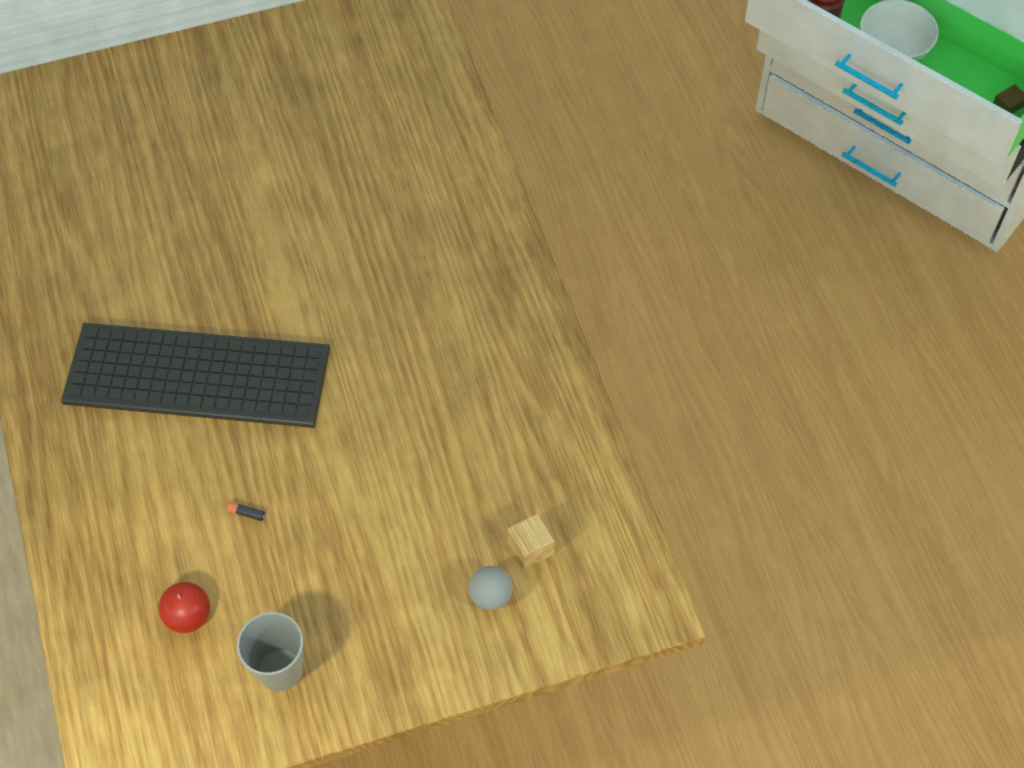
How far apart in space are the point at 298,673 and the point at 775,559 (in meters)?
1.251

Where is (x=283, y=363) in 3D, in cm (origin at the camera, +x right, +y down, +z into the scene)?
(-32.2, -2.9, 224.0)

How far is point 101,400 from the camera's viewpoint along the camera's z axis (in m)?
2.217

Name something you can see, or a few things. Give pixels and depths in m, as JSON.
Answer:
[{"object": "battery", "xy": [246, 511], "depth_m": 2.130}, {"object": "block", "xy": [530, 541], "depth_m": 2.071}]

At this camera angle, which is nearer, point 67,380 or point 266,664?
point 266,664

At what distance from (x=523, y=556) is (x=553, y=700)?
86.3 cm

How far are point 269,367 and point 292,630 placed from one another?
16.59 inches

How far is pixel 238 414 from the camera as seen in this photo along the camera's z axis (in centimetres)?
220.4

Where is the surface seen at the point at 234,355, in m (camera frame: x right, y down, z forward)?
(-0.392, -0.040, 2.248)

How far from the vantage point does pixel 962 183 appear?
324.7 cm

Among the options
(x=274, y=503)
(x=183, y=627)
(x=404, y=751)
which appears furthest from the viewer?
(x=404, y=751)

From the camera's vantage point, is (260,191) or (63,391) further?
(260,191)

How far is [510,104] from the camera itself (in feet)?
11.608

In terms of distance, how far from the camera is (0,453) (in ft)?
9.353

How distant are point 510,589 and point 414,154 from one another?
0.749m

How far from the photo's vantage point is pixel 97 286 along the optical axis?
91.65 inches

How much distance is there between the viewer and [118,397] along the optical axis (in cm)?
221.5

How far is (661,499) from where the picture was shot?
3053 millimetres
